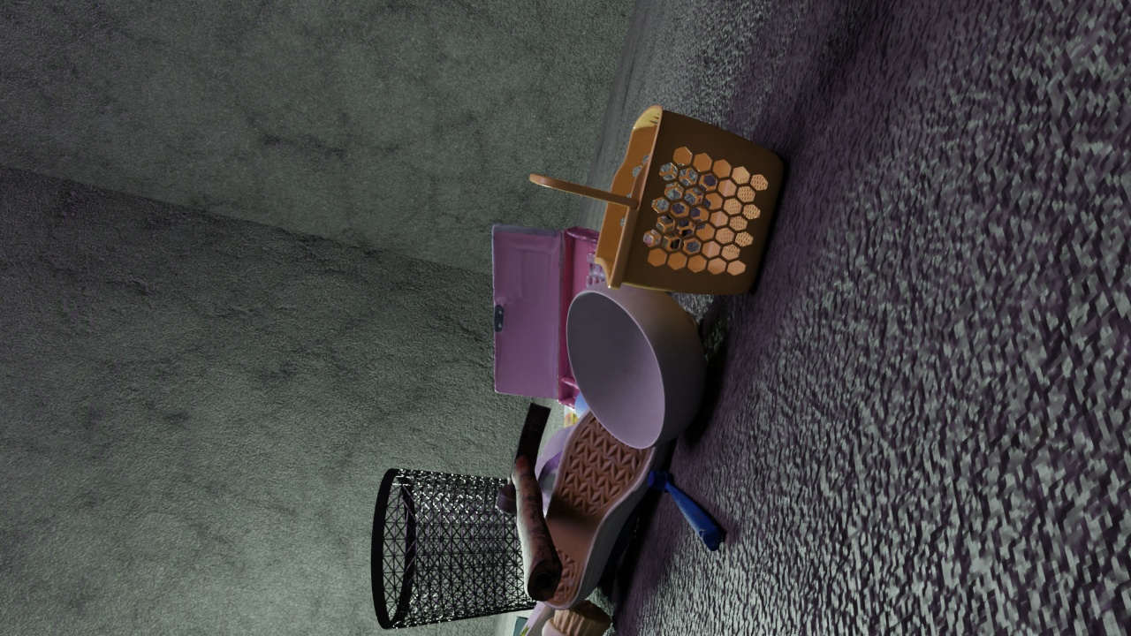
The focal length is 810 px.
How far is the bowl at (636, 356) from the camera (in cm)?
64.3
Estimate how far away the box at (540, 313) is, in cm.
97.3
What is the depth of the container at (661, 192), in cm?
61.2
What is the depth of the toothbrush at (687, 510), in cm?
59.1
